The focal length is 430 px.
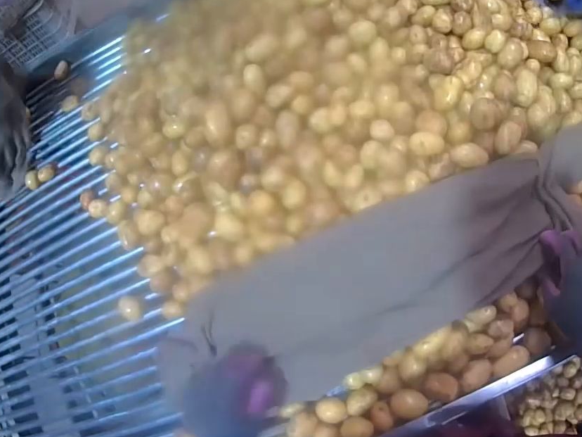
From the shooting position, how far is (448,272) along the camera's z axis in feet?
1.653

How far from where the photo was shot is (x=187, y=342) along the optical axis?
62.6 centimetres

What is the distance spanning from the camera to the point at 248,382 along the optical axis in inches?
20.90

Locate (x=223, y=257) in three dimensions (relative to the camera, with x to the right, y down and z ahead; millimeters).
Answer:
(-93, 53, 589)

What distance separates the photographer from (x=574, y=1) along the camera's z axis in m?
0.639

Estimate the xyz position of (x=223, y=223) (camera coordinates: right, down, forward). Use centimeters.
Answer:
(-9.4, 0.6, 59.3)

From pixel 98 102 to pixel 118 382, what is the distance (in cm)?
52.6

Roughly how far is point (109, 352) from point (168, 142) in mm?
360

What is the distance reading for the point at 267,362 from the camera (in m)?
0.550

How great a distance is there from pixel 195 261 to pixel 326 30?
385mm

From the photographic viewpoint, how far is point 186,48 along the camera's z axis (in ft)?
2.357

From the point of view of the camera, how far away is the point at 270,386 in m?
0.549

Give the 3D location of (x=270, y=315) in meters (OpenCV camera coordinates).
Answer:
(-0.030, 0.128, 0.570)

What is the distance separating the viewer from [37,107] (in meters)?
0.896

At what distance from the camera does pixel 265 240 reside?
561 millimetres

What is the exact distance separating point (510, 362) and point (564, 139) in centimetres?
32.3
